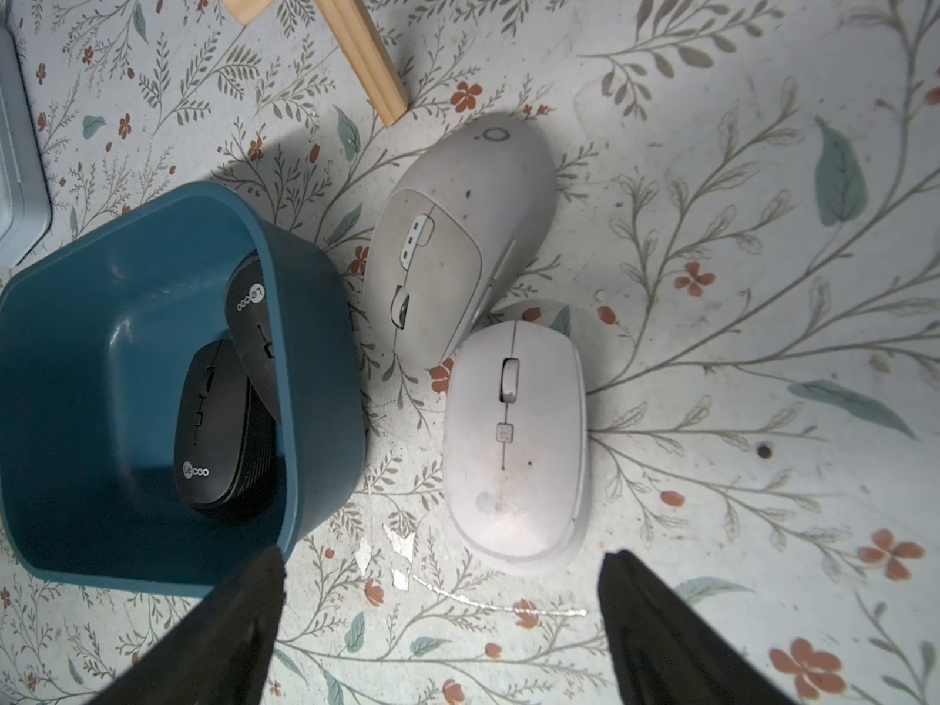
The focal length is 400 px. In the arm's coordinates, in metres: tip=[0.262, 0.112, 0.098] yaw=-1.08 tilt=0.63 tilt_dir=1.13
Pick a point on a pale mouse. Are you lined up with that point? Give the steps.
Pale mouse: at (515, 434)
Spot straight below the gripper: (510, 494)
Gap right in the picture ≈ 0.002 m
Gap up in the picture ≈ 0.021 m
Picture right, in the arm's axes = (cos(yaw), sin(yaw)) = (cos(-1.08), sin(-1.08)) = (0.471, -0.882)
Picture up, in the arm's axes = (-sin(yaw), cos(yaw)) = (0.882, 0.471)
Move = gap right × picture right + gap up × picture up = 0.002 × (0.471, -0.882) + 0.021 × (0.882, 0.471) = (0.019, 0.008) m
Goal = tip + move = (0.262, 0.112) + (0.019, 0.008) = (0.281, 0.120) m
Length of the move = √(0.019² + 0.008²) = 0.021 m
Lined up (within 0.02 m)? 0.021 ≥ 0.02, so no
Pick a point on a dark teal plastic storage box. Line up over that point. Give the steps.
Dark teal plastic storage box: at (104, 319)
Spot straight below the gripper: (510, 494)
Gap right in the picture ≈ -0.292 m
Gap up in the picture ≈ 0.071 m
Picture right, in the arm's axes = (cos(yaw), sin(yaw)) = (cos(-1.08), sin(-1.08)) = (0.471, -0.882)
Picture up, in the arm's axes = (-sin(yaw), cos(yaw)) = (0.882, 0.471)
Move = gap right × picture right + gap up × picture up = -0.292 × (0.471, -0.882) + 0.071 × (0.882, 0.471) = (-0.075, 0.291) m
Goal = tip + move = (0.262, 0.112) + (-0.075, 0.291) = (0.187, 0.403) m
Length of the move = √((-0.075)² + 0.291²) = 0.301 m
Lined up before the move (within 0.02 m)? 0.301 ≥ 0.02, so no
